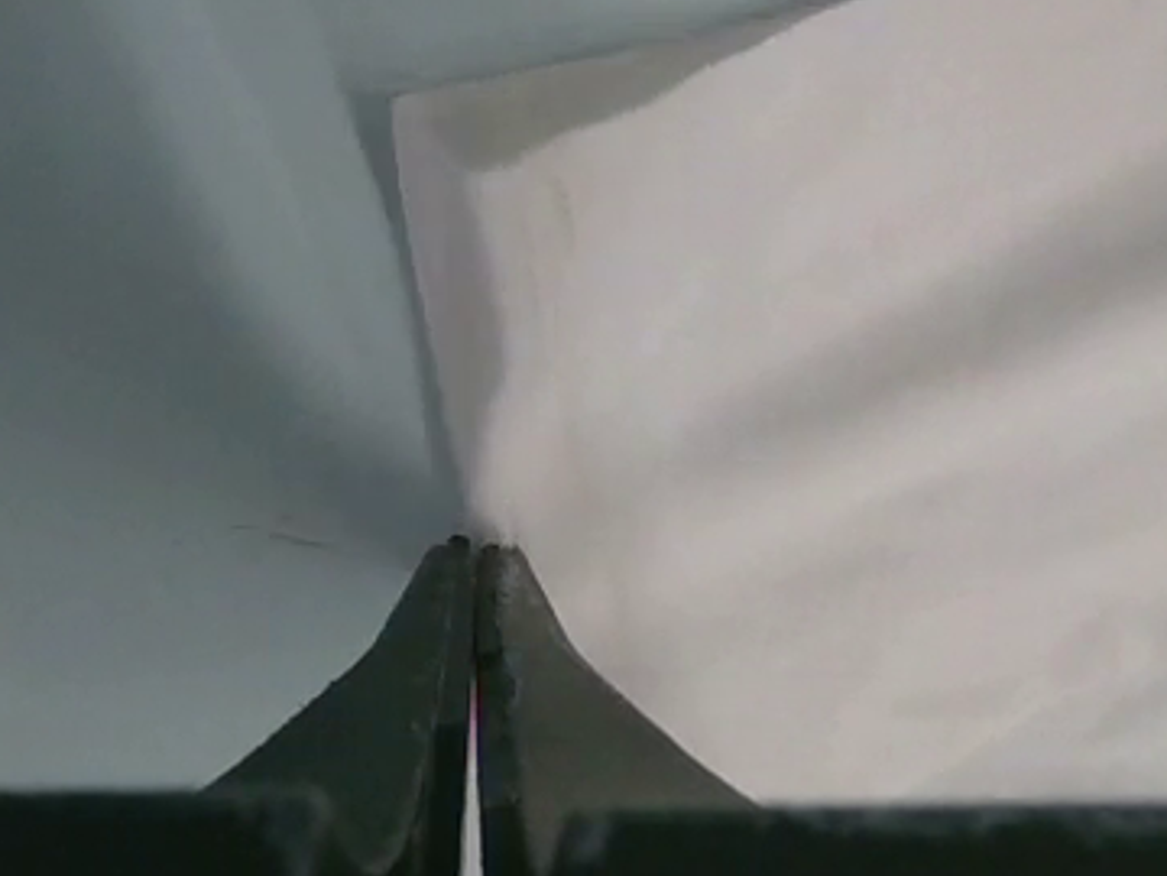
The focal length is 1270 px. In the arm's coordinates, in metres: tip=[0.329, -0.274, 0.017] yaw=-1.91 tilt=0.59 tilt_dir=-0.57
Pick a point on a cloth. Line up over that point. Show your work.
Cloth: at (977, 368)
Spot straight below the gripper: (465, 550)
Gap right in the picture ≈ 0.065 m
Gap up in the picture ≈ 0.021 m
Picture right, in the arm's axes = (cos(yaw), sin(yaw)) = (cos(-1.91), sin(-1.91)) = (-0.333, -0.943)
Picture up, in the arm's axes = (-sin(yaw), cos(yaw)) = (0.943, -0.333)
Move = gap right * picture right + gap up * picture up = 0.065 * (-0.333, -0.943) + 0.021 * (0.943, -0.333) = (-0.002, -0.068) m
Goal = tip + move = (0.329, -0.274) + (-0.002, -0.068) = (0.327, -0.342) m
Length of the move = sqrt((-0.002)^2 + (-0.068)^2) = 0.068 m
Lined up before moving (within 0.02 m)? 0.068 >= 0.02, so no
